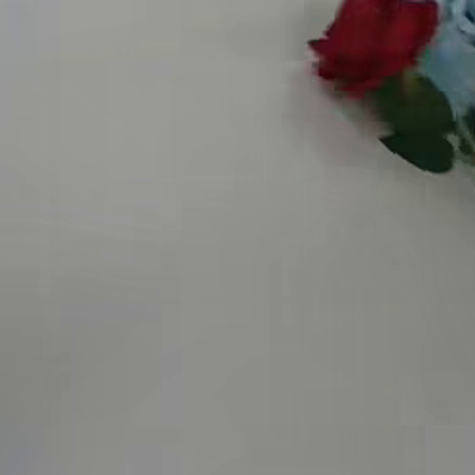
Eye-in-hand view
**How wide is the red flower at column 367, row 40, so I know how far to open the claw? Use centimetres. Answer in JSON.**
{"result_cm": 6.1}

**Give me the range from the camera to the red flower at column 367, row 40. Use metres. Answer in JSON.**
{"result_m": 0.496}

